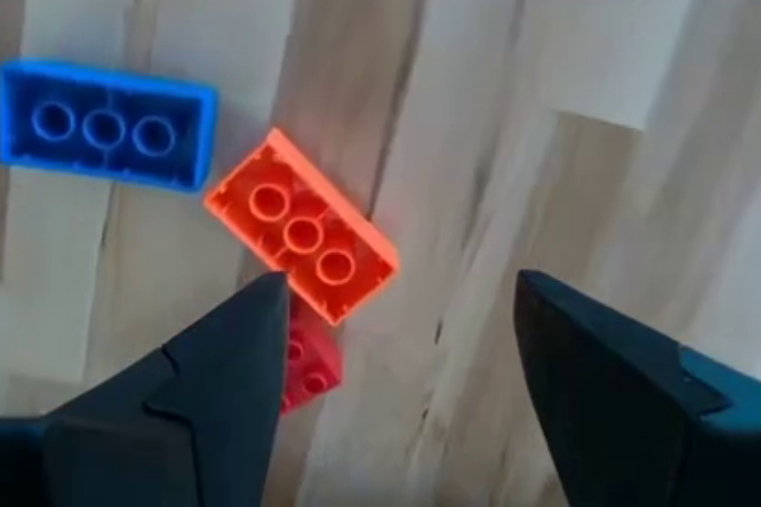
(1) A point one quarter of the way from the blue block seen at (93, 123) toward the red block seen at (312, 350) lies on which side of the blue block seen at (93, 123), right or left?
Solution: Right
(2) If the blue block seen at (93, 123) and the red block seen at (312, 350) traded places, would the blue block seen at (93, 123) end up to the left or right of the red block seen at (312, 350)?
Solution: Right
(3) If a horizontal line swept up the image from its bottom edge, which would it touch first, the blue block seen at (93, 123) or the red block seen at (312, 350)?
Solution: The red block
